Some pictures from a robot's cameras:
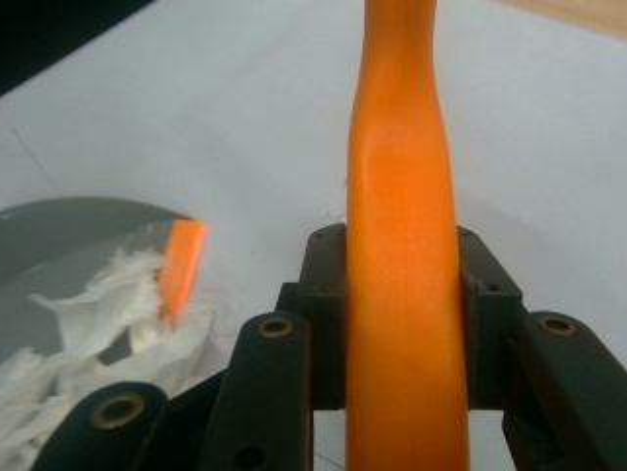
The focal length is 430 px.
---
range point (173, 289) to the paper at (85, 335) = 4.5 cm
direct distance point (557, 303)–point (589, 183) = 6.7 cm
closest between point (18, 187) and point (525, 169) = point (525, 169)
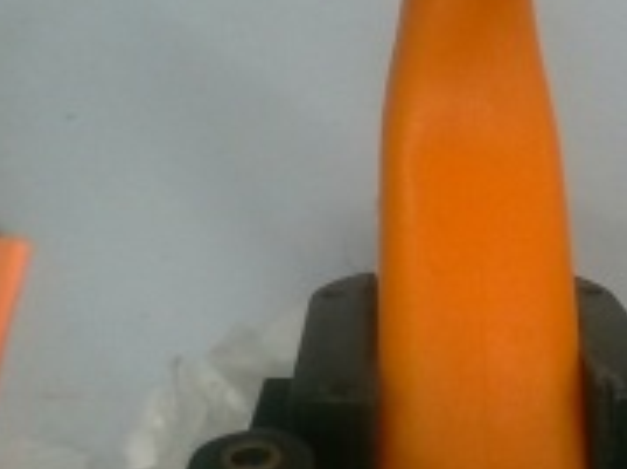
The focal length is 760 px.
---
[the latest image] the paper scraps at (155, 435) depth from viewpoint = 17.1 cm
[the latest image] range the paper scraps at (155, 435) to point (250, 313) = 3.5 cm
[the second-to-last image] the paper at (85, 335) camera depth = 21.1 cm
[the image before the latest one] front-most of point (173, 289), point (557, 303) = point (557, 303)
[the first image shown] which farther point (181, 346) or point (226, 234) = point (226, 234)
